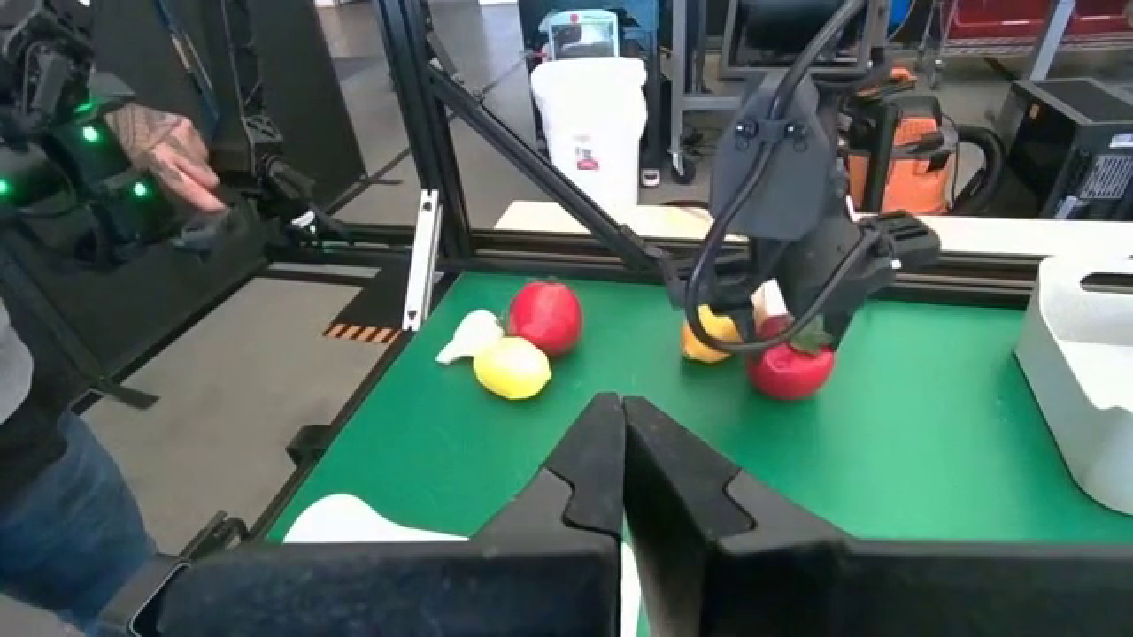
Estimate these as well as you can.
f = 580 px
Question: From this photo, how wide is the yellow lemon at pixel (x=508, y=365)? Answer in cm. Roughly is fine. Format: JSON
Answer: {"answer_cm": 6}

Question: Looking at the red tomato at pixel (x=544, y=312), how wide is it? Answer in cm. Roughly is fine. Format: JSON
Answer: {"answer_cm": 7}

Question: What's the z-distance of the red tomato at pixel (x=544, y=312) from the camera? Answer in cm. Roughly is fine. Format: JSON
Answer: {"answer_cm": 51}

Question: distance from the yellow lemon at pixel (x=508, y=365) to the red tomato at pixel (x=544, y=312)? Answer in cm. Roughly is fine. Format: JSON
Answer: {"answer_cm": 6}

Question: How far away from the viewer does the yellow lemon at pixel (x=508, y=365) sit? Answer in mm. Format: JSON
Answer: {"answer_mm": 480}

